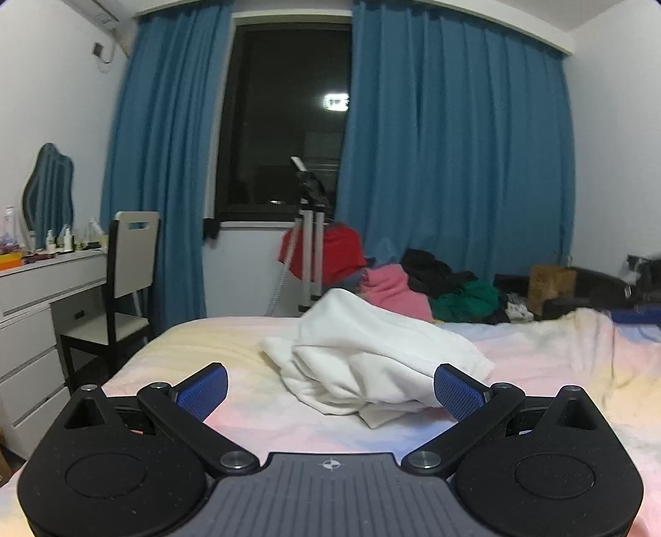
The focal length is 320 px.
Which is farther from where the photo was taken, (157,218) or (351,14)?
(351,14)

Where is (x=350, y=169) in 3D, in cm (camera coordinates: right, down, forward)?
(11.1, -56.5, 177.4)

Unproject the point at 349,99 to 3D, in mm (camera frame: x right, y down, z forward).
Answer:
(113, -1022, 1754)

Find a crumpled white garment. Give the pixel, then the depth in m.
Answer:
(372, 360), 0.438 m

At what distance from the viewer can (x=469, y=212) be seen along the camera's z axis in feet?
6.082

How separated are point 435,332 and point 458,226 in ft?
5.113

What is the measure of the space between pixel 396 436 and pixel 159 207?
1948 millimetres

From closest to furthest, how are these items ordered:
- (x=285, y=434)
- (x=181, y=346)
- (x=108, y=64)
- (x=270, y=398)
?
(x=285, y=434) → (x=270, y=398) → (x=181, y=346) → (x=108, y=64)

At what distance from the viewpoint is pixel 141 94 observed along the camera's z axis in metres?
1.686

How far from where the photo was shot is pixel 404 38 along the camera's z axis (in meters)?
1.666

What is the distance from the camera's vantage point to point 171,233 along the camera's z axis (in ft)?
5.925

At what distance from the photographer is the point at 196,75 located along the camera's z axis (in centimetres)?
166.6

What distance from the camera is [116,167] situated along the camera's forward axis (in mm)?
1754

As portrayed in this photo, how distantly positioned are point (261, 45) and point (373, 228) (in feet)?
5.045

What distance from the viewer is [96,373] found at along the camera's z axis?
1.539 m

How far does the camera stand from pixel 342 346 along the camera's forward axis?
0.487m

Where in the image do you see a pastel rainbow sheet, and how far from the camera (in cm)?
[565, 377], 51.1 cm

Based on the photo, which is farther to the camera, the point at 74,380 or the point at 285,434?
the point at 74,380

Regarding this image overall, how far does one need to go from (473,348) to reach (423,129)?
1647 millimetres
